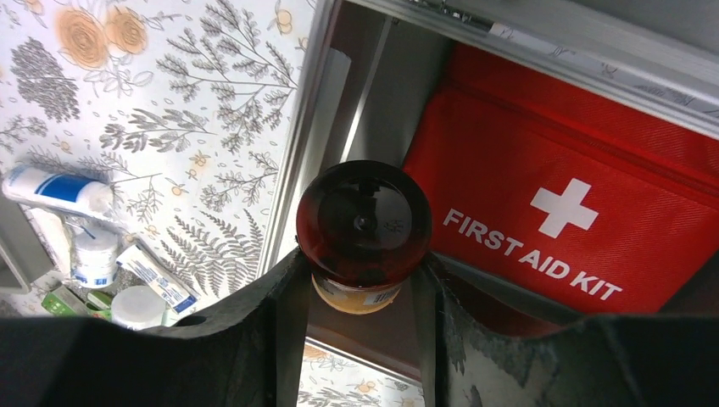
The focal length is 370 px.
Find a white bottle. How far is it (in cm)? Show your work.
Location: (73, 194)
Edge pixels: (54, 207), (61, 174)
Span in pixels = sqrt((61 - 54)**2 + (207 - 174)**2) = 34 px
Real span ~ 2.9 cm
Distance from the camera = focal length * real span / span in pixels = 370 * 2.9 / 34 = 31.6 cm
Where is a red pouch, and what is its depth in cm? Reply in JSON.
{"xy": [567, 182], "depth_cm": 20.8}
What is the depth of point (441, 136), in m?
0.215
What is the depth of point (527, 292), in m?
0.251
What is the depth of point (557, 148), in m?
0.204
